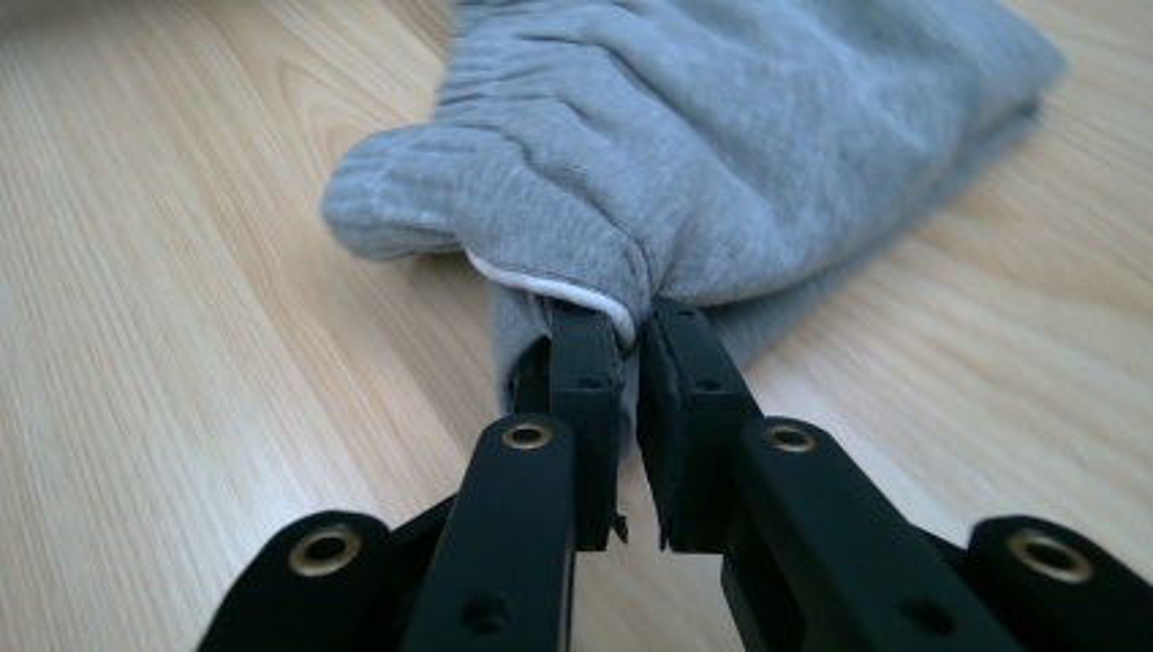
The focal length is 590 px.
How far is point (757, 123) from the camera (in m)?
0.144
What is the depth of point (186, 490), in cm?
12.9
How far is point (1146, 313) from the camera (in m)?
0.141
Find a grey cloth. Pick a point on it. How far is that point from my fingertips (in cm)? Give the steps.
Where the fingertips would meet: at (622, 360), depth ≈ 11.2 cm
Grey cloth: at (683, 150), depth ≈ 13.9 cm
Forward = object depth - fingertip depth = 13.9 - 11.2 = 2.7 cm
Right of the fingertips ≈ 1.7 cm
Down from the fingertips ≈ -4.8 cm
Distance = √(forward² + right² + down²) = √(2.7² + 1.7² + (-4.8)²) = 5.8 cm
